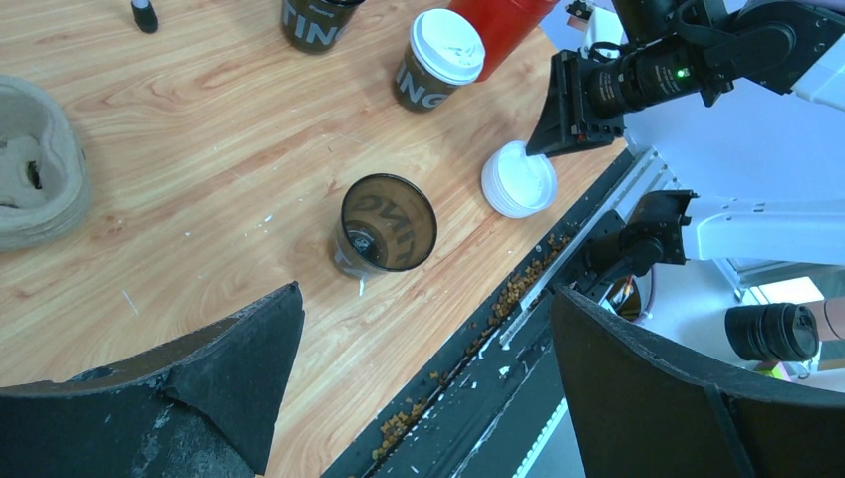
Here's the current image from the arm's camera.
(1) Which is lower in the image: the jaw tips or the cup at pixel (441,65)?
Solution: The jaw tips
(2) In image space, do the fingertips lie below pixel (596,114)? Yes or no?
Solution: Yes
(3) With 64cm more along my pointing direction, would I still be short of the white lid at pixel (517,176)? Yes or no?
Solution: No
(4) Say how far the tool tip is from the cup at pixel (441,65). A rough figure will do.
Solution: 36cm
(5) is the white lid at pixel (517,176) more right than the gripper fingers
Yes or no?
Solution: Yes
